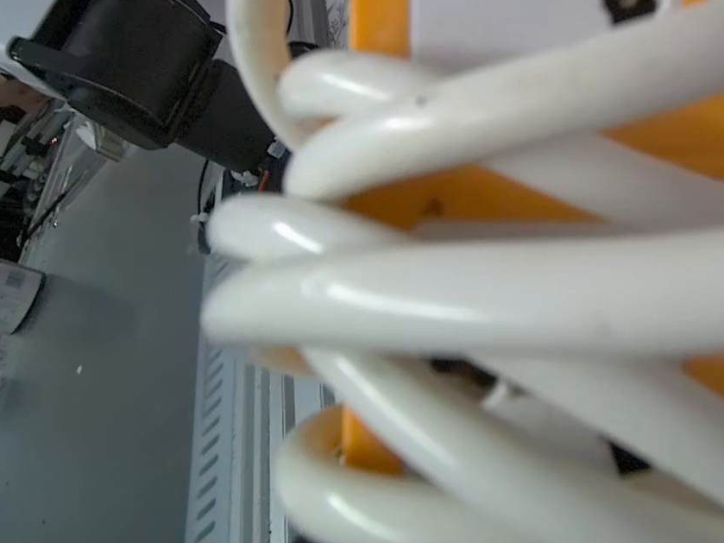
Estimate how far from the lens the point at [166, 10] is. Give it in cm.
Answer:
36.8 cm
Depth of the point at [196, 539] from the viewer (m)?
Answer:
0.376 m
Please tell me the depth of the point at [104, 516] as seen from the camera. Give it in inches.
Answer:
18.5 in
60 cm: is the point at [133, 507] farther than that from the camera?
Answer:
No
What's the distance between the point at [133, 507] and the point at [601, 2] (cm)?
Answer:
44.6 cm
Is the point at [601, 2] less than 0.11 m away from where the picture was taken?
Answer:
Yes
